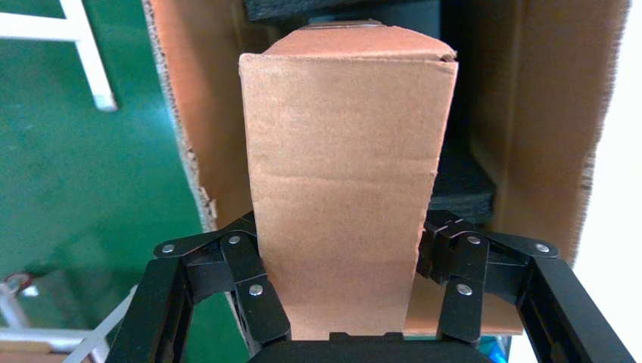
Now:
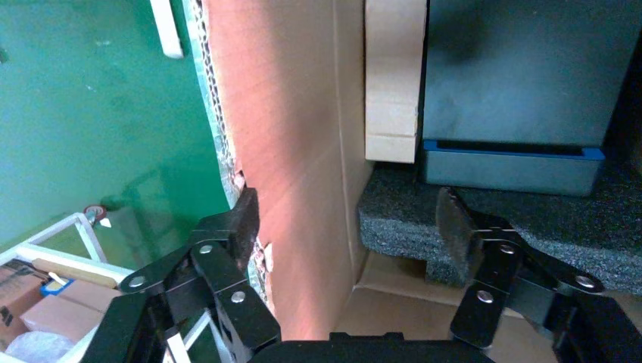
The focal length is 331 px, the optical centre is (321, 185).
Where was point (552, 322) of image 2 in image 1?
on the gripper
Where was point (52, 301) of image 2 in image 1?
out of view
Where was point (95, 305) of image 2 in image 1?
out of view
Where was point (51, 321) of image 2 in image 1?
out of view
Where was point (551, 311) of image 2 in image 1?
on the gripper
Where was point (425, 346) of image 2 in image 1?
on the gripper
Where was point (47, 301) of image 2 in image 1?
out of view
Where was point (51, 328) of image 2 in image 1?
out of view
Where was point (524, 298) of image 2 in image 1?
on the gripper
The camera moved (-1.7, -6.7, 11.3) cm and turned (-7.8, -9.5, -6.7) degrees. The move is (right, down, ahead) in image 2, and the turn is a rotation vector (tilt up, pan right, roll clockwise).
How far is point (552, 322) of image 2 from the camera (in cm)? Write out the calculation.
Same point in image 1: it moves with the camera, so can't triangulate
Depth ≈ 10.0 cm
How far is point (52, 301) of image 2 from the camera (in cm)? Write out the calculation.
Same point in image 1: out of view, so can't triangulate
Depth ≈ 107.5 cm
